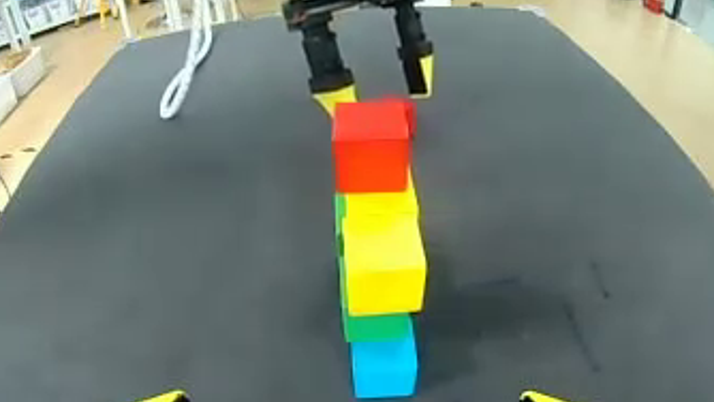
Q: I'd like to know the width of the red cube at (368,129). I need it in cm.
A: 3.0 centimetres
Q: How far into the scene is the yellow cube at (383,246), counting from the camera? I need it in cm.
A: 17.5 centimetres
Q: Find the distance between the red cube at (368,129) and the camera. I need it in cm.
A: 18.0 centimetres
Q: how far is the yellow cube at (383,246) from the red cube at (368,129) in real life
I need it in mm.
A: 48 millimetres
